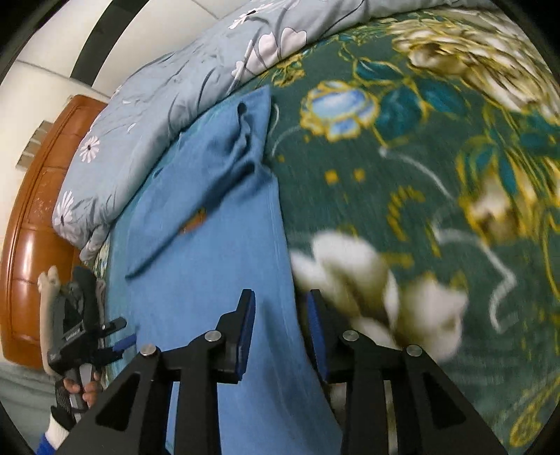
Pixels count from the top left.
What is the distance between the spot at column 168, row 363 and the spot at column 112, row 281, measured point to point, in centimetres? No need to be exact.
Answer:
They're about 59 cm apart.
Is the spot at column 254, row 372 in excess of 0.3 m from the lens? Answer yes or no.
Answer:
no
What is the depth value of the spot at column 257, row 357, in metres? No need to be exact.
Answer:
It's 0.14 m away.
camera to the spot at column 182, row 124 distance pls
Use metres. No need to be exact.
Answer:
About 0.33 m.
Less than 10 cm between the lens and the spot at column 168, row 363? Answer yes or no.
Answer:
yes
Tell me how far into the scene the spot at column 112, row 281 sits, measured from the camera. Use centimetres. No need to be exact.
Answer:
About 47 cm.
